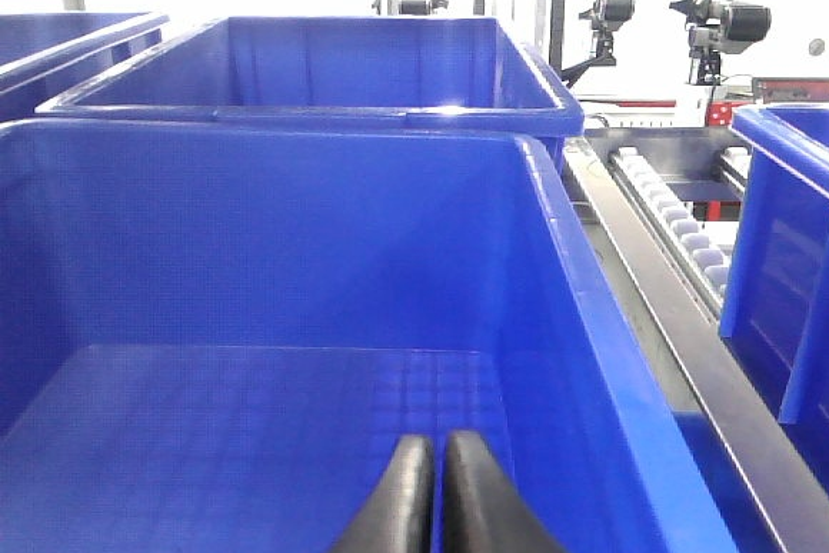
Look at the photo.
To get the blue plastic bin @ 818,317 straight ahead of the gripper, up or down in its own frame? Down.
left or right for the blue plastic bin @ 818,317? Right.
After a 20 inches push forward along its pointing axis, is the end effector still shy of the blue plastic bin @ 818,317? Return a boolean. False
